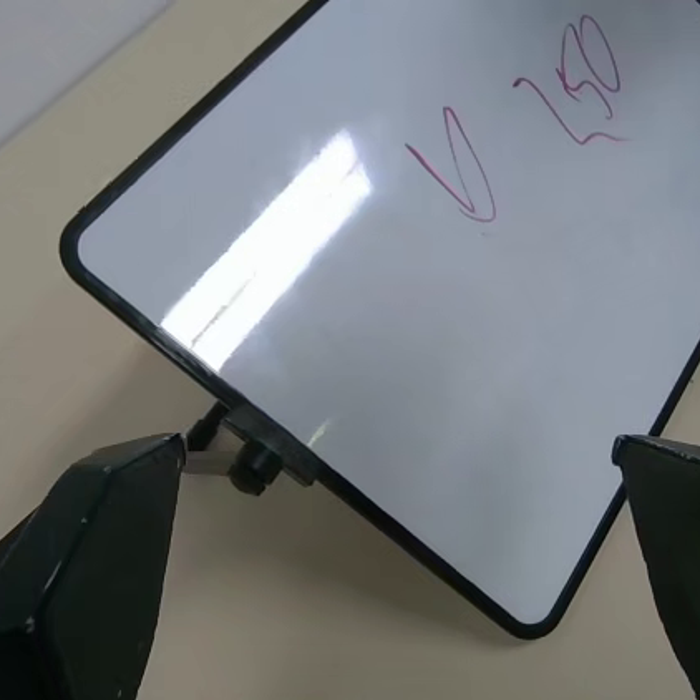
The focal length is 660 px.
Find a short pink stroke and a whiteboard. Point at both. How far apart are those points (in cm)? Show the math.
Short pink stroke: at (466, 199), depth: about 22.5 cm
Whiteboard: at (455, 332), depth: about 21.2 cm
Gap in the image plane: about 4.8 cm
Depth gap = 22.5 - 21.2 = 1.3 cm
Straight-line distance = sqrt(gap in the image plane^2 + depth gap^2) = sqrt(4.8^2 + 1.3^2) = 5.0 cm
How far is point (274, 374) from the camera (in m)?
0.184
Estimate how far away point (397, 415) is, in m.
0.199
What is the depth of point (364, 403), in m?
0.196
